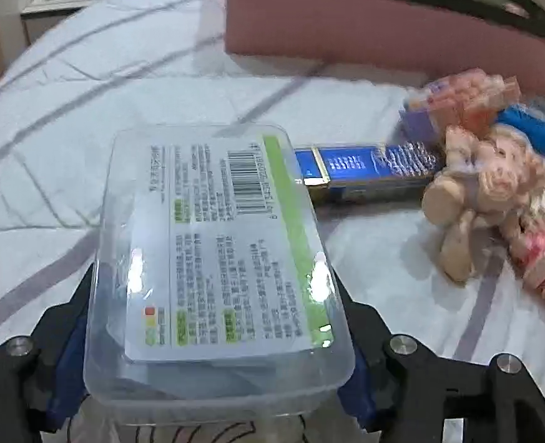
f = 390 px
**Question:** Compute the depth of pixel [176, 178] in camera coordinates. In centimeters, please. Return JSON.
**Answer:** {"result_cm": 10.5}

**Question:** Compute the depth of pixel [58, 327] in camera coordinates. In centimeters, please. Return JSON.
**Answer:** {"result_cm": 7.7}

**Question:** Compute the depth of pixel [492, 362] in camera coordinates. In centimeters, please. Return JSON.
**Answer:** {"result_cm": 7.7}

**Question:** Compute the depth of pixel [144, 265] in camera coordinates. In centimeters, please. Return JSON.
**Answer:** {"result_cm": 8.6}

